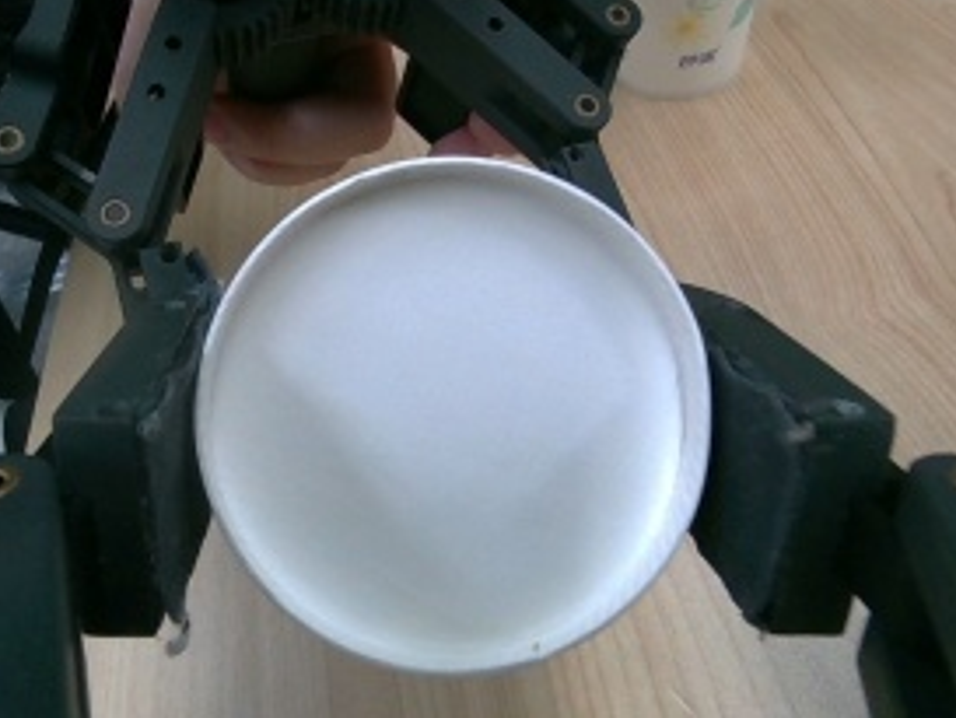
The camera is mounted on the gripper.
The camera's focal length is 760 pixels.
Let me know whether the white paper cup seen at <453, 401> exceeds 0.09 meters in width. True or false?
false
